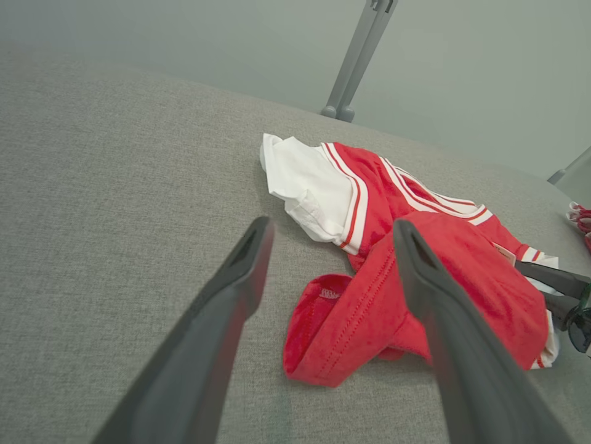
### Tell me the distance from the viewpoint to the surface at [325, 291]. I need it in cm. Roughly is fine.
21 cm.

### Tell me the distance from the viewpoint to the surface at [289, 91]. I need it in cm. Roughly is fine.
68 cm.

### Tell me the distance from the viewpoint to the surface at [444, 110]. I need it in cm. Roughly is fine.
77 cm.

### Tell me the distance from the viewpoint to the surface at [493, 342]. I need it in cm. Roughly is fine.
6 cm.

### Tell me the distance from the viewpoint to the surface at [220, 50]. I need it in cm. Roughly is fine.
60 cm.

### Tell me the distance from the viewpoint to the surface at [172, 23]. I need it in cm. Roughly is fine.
56 cm.

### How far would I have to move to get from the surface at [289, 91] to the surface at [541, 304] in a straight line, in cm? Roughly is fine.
63 cm.

